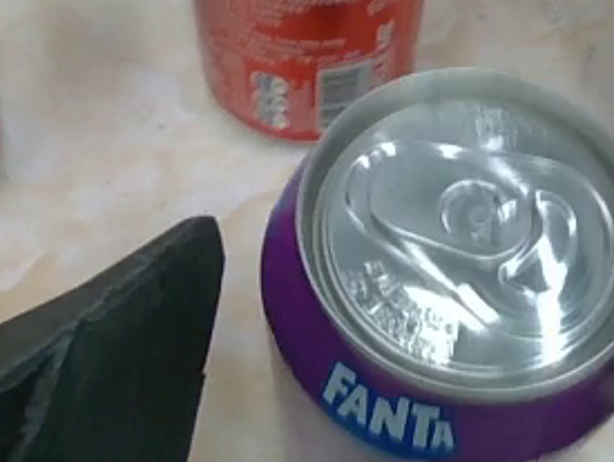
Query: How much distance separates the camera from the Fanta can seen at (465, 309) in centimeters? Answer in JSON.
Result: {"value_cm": 11.8}
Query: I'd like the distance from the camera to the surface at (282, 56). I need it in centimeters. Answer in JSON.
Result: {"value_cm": 22.3}
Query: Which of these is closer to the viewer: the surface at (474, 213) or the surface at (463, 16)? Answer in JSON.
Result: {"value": "surface at (474, 213)"}
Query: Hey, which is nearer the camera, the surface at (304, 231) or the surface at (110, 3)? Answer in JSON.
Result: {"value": "surface at (304, 231)"}
